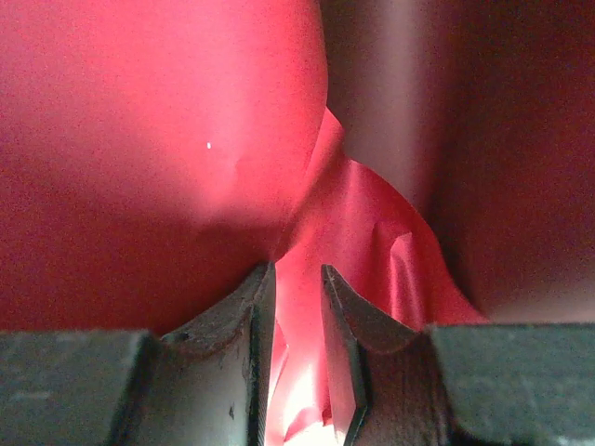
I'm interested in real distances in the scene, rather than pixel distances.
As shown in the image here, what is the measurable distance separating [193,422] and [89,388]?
25mm

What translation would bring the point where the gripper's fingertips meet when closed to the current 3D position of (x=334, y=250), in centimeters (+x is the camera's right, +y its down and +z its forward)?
(2.0, -0.5, 4.1)

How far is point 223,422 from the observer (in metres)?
0.063

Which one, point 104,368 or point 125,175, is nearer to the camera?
point 104,368

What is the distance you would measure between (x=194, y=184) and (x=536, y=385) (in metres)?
0.127

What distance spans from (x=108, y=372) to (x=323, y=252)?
0.524 ft

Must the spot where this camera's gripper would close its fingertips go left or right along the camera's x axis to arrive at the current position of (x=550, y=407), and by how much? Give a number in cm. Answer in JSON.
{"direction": "right", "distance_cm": 2.0}

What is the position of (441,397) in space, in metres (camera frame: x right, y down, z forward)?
(0.014, 0.016, 0.034)

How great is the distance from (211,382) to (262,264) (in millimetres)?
90

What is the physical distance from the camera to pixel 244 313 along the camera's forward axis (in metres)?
0.090

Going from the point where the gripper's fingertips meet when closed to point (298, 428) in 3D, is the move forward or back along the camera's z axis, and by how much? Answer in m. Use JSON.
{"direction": "forward", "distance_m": 0.044}

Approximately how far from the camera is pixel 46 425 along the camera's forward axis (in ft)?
0.095

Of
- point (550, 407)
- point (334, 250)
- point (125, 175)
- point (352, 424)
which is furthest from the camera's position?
point (334, 250)

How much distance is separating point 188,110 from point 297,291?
9.4cm

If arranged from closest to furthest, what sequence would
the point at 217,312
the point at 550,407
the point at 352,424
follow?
the point at 550,407, the point at 352,424, the point at 217,312

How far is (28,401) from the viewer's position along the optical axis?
0.099 feet

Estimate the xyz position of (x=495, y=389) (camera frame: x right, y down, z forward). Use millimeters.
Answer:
(17, 14, 30)

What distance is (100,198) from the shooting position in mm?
119

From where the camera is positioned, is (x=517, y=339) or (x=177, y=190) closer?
(x=517, y=339)

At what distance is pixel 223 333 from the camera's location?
7.7 centimetres

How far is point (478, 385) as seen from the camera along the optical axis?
0.030 meters

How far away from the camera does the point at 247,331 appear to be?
81mm

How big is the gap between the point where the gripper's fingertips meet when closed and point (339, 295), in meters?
0.048

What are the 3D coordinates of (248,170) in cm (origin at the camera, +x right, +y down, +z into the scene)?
(-1.9, -2.2, 15.1)

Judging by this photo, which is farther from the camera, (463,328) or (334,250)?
(334,250)

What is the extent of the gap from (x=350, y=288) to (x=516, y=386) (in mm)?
81

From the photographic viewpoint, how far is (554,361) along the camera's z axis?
3.2 cm
